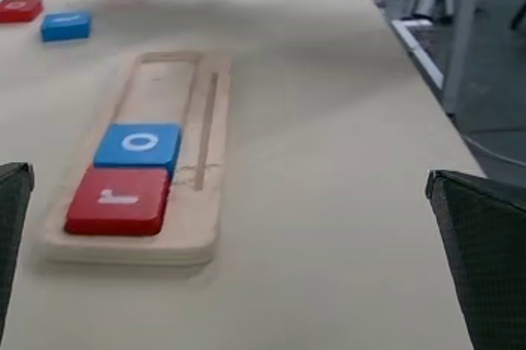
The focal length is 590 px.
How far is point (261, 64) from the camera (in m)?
0.311
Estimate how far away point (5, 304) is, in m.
0.087
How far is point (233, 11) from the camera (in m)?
0.388
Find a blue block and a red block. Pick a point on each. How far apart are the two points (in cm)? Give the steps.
Blue block: at (151, 143), depth ≈ 22.1 cm
Red block: at (118, 203), depth ≈ 19.2 cm
Offset in the image plane ≈ 2.2 cm
Depth offset = 22.1 − 19.2 = 2.9 cm
Distance = √(offset in the image plane² + depth offset²) = √(2.2² + 2.9²) = 3.6 cm
